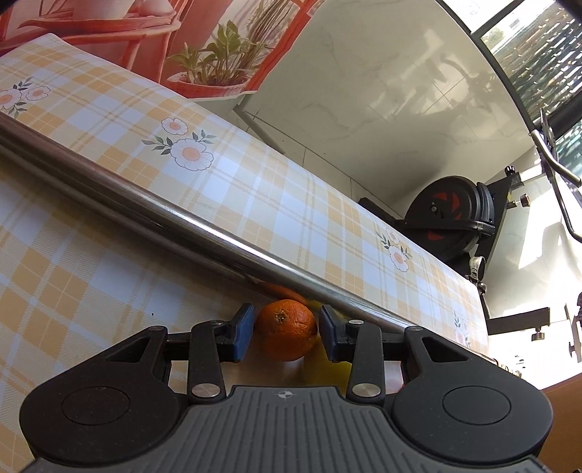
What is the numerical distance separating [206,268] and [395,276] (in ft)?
0.743

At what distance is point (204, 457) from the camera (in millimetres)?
39

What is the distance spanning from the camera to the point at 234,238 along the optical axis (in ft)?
0.540

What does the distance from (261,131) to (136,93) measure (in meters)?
0.973

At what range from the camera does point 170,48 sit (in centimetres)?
48.0

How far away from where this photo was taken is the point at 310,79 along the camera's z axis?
1.011 metres

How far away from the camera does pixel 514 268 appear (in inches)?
35.53

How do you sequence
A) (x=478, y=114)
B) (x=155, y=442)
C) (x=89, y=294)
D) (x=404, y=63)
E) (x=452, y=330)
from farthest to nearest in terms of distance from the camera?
(x=478, y=114)
(x=404, y=63)
(x=452, y=330)
(x=89, y=294)
(x=155, y=442)

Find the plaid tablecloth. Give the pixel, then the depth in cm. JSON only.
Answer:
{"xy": [54, 291], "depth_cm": 10.9}

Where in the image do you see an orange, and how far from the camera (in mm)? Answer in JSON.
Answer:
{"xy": [286, 329], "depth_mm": 147}

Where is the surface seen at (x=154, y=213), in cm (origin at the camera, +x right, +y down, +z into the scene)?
(-7.6, -1.9, 14.3)

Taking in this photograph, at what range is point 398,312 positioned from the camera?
0.272m

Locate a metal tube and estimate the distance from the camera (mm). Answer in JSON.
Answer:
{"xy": [181, 211], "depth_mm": 152}

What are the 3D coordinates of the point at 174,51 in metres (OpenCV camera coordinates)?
(-0.274, -0.478, 0.500)

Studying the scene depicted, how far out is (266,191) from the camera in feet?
0.811

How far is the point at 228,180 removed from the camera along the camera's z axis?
22.7 centimetres

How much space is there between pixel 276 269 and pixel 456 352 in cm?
11.9

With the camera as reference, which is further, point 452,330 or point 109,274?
point 452,330

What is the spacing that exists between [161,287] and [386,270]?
0.239 m

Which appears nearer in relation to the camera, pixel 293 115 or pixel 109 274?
pixel 109 274
